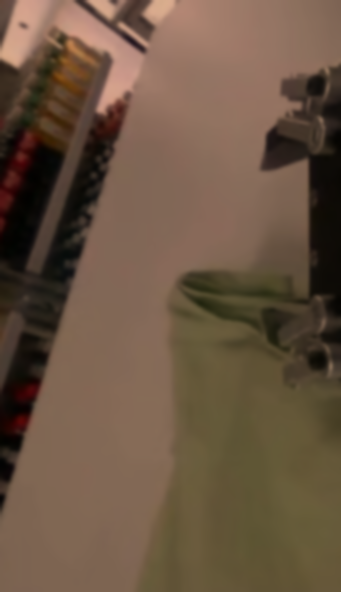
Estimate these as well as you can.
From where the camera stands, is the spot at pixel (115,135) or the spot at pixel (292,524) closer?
The spot at pixel (292,524)
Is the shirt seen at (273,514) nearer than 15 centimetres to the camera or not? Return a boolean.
False
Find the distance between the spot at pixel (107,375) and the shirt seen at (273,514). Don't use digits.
Twenty-five centimetres
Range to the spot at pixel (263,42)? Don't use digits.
Forty-seven centimetres
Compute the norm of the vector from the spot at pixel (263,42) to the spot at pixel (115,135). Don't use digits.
One hundred six centimetres
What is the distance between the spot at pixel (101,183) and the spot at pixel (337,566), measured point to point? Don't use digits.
One hundred thirty-two centimetres
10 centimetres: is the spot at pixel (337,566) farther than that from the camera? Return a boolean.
True
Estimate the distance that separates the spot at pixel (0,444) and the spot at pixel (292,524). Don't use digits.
One hundred twelve centimetres
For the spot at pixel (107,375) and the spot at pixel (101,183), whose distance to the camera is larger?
The spot at pixel (101,183)
